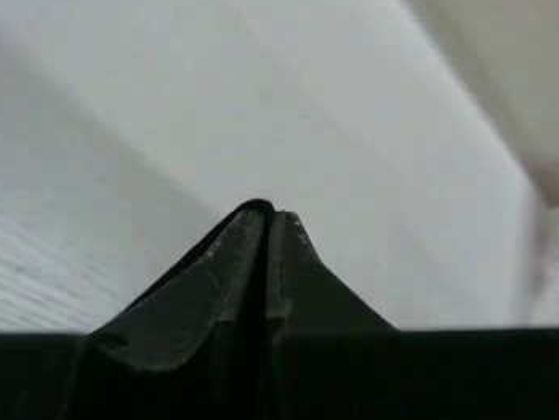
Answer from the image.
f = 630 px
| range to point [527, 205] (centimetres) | 80 |
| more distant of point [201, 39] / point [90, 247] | point [201, 39] |
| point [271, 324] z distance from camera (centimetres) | 8 |
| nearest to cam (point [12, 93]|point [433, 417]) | point [433, 417] |
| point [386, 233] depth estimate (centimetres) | 55 |
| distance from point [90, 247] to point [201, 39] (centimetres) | 15 |
